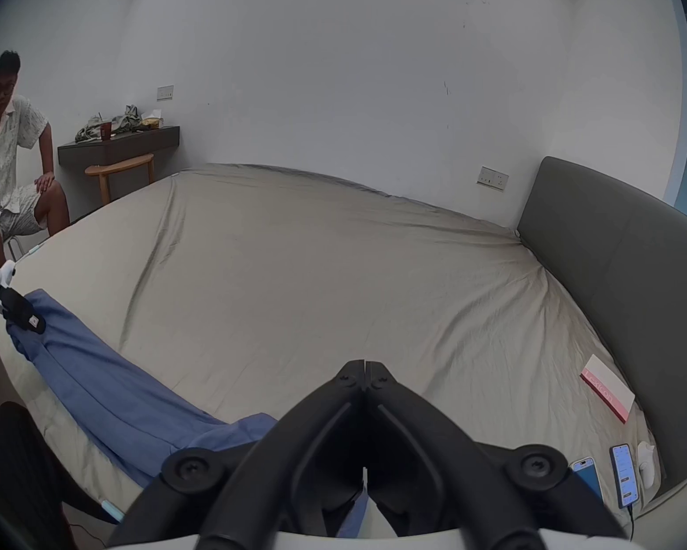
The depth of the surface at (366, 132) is 1178 millimetres.
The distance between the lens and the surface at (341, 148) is 1246 millimetres.
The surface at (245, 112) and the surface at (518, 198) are 1705 millimetres apart.
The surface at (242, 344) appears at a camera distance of 417 millimetres.
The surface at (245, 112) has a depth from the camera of 1202 millimetres.
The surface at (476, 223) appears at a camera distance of 1208 millimetres.
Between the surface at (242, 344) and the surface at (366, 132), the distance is 1194 millimetres.
